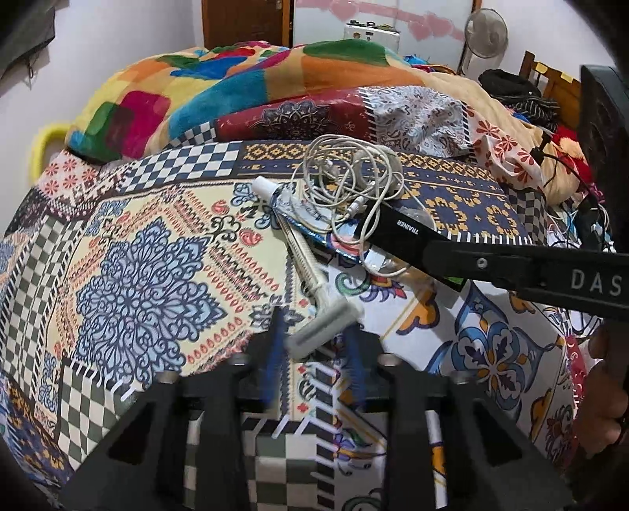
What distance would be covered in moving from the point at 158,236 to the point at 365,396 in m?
0.172

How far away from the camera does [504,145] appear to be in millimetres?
232

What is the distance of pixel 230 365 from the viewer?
0.243ft

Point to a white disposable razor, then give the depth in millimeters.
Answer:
[310,271], 134 millimeters

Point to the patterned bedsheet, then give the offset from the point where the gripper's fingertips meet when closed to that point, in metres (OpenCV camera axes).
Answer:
(137, 275), offset (-0.124, -0.020, 0.005)

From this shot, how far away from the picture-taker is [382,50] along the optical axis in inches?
12.19

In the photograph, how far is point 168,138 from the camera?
298 millimetres

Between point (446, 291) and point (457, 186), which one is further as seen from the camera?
point (457, 186)

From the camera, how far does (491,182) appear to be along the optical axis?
0.214 metres

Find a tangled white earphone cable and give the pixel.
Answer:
[346, 177]

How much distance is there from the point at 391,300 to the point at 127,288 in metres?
0.173

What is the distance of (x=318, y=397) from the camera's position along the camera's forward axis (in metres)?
0.102

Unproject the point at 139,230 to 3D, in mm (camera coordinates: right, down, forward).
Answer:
(-142, -19, 158)

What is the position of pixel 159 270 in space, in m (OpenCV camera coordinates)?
(-0.105, 0.011, 0.138)

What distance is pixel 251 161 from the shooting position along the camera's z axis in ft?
0.673

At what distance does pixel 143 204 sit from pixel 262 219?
0.400 ft

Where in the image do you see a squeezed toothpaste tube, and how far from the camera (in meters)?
(274,195), 0.155 meters

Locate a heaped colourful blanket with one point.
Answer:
(204, 86)

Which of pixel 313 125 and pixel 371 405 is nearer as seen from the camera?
pixel 371 405

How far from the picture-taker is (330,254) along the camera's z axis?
0.149 meters

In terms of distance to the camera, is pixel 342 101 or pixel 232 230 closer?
pixel 232 230

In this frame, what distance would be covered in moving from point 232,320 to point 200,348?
2.4 cm
